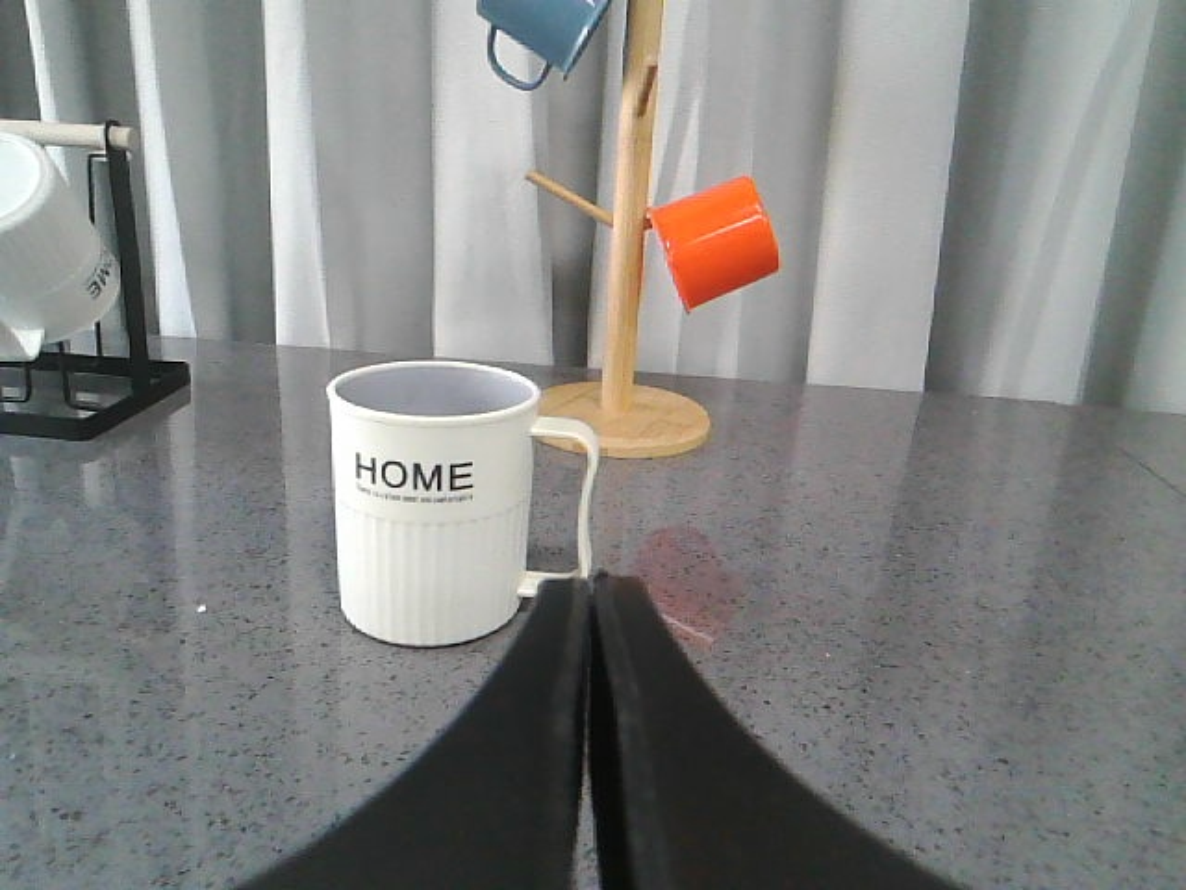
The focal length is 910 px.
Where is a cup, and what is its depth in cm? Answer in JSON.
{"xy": [432, 505], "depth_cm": 33.5}
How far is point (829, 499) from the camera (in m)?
0.527
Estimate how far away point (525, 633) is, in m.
0.097
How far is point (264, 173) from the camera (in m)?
0.774
